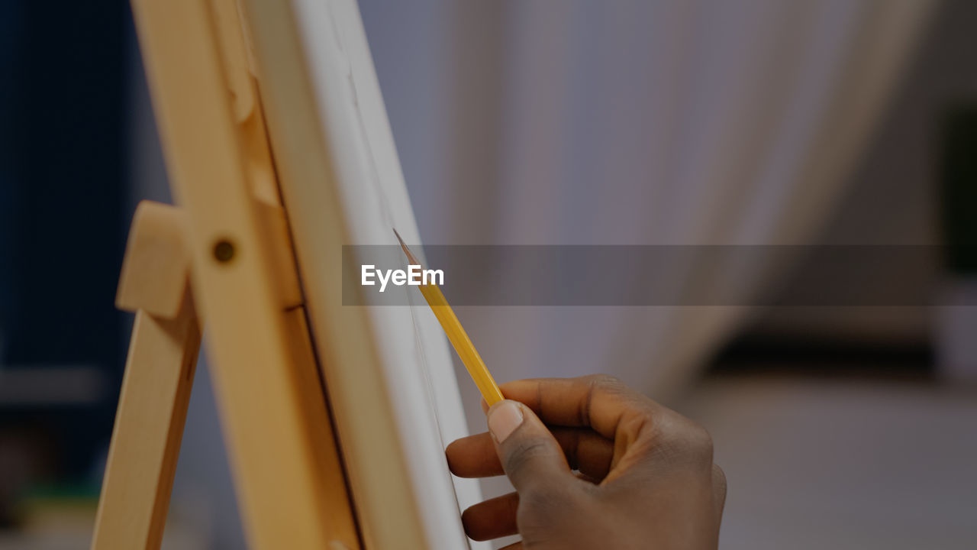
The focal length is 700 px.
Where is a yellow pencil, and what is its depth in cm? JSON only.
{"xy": [458, 337], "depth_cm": 28.7}
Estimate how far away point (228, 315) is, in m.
0.189
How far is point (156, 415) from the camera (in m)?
0.265
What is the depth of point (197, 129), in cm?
18.4
